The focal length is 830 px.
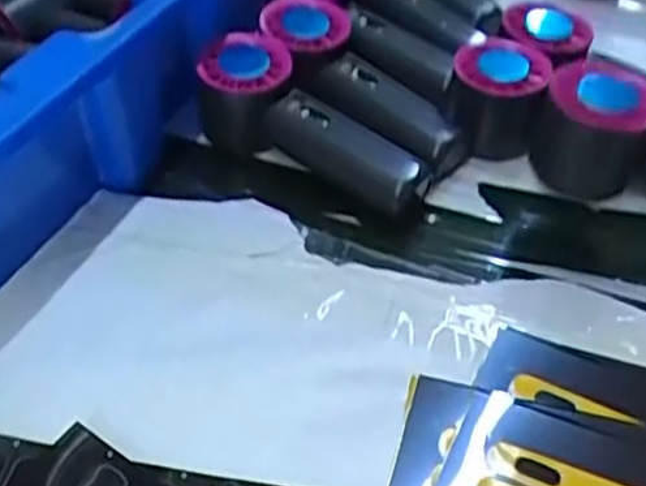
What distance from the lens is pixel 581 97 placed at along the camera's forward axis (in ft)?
1.374

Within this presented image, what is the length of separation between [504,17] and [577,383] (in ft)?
0.822

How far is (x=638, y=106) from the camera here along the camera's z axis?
1.340 ft

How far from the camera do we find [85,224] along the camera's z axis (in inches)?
18.22

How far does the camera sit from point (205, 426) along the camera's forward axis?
0.399 meters

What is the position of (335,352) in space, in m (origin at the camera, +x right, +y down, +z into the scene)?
(0.006, 0.054, 0.404)

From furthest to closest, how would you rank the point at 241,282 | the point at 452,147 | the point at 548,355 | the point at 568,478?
the point at 452,147
the point at 241,282
the point at 548,355
the point at 568,478

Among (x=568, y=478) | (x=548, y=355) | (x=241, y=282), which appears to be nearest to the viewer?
(x=568, y=478)

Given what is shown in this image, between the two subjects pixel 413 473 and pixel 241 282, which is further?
pixel 241 282

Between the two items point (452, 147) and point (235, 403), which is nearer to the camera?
point (235, 403)

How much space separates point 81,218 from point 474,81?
240 mm

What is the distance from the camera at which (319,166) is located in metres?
0.481

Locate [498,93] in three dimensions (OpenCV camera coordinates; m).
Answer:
(0.099, -0.084, 0.469)

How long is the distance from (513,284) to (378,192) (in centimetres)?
9.0

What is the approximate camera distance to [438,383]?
1.268 ft

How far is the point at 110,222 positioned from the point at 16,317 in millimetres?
78

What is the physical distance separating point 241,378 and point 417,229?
133 millimetres

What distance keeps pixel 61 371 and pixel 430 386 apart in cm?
18.1

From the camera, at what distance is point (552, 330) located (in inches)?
16.16

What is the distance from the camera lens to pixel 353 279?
1.421 feet

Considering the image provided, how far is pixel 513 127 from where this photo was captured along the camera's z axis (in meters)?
0.477

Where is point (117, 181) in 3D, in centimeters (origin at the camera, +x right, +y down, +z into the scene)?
(-12.2, -3.7, 49.0)
